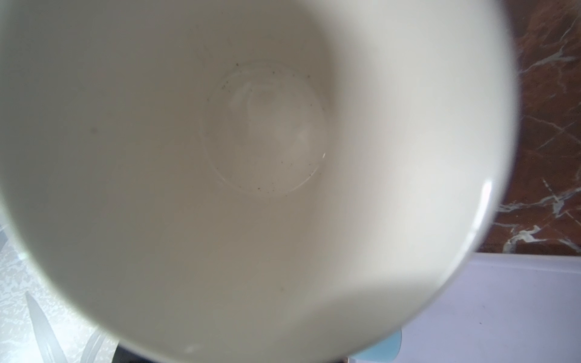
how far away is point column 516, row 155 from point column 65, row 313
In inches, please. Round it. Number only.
38
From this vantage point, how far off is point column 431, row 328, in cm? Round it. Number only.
23
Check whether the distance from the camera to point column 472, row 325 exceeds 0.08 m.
Yes
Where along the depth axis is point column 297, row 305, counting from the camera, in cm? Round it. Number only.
6
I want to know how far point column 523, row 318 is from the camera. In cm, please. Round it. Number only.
17
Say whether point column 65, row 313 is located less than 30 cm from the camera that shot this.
No
